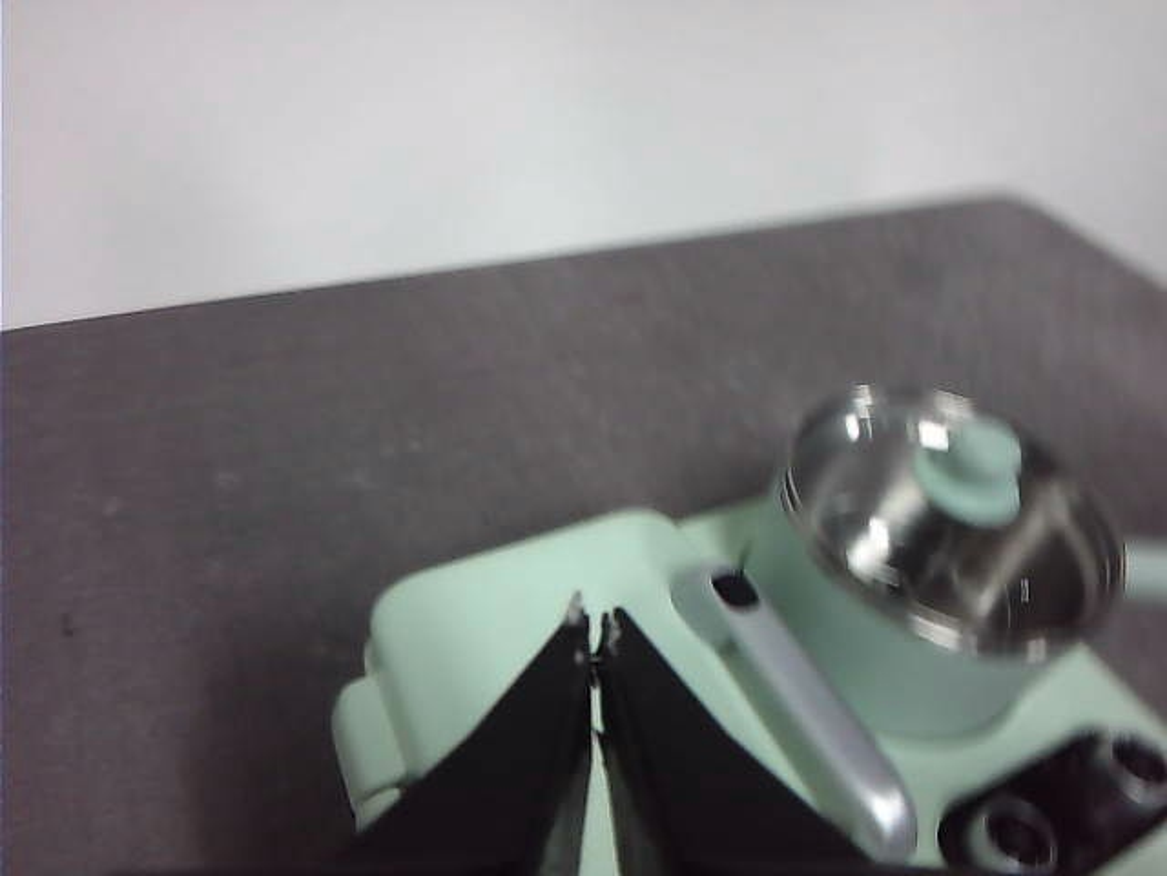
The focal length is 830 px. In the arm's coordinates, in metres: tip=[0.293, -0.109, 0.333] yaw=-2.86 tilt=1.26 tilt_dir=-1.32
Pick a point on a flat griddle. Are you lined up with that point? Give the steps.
Flat griddle: at (529, 628)
Where the gripper would land if it went straight down: below the image
Gap right in the image ~ -0.014 m
Gap up in the image ~ 0.162 m
Image right, in the arm's axes = (cos(yaw), sin(yaw)) = (cos(-2.86), sin(-2.86)) = (-0.961, -0.278)
Image up, in the arm's axes = (-sin(yaw), cos(yaw)) = (0.278, -0.961)
Move = gap right * image right + gap up * image up = -0.014 * (-0.961, -0.278) + 0.162 * (0.278, -0.961) = (0.058, -0.152) m
Goal = tip + move = (0.293, -0.109) + (0.058, -0.152) = (0.351, -0.261) m
Distance to move = sqrt(0.058**2 + (-0.152)**2) = 0.163 m
Lined up (within 0.02 m)? 0.163 >= 0.02, so no
